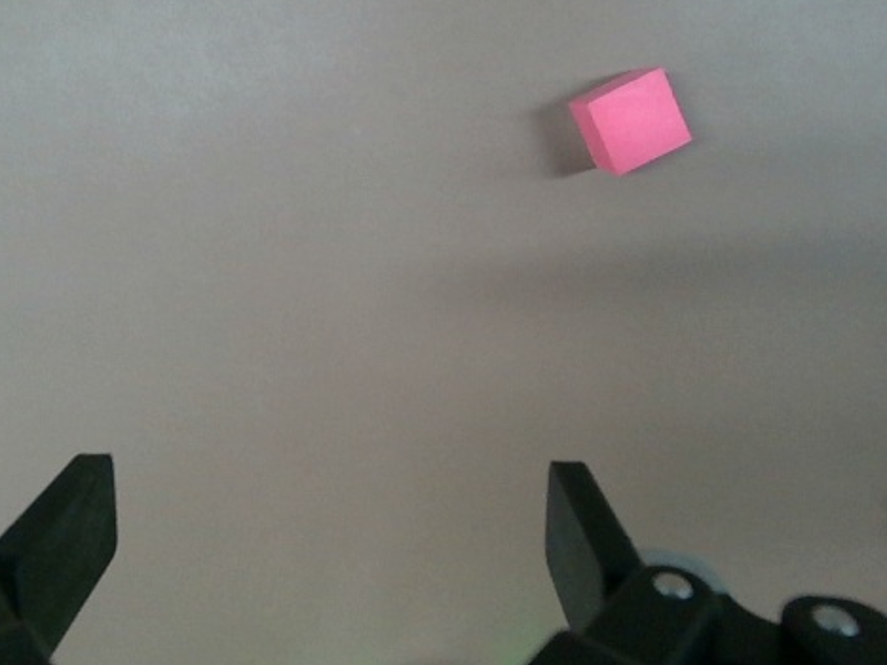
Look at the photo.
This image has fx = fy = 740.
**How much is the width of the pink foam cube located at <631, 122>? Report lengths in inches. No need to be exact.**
3 in

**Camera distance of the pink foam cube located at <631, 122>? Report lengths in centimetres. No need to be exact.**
54 cm

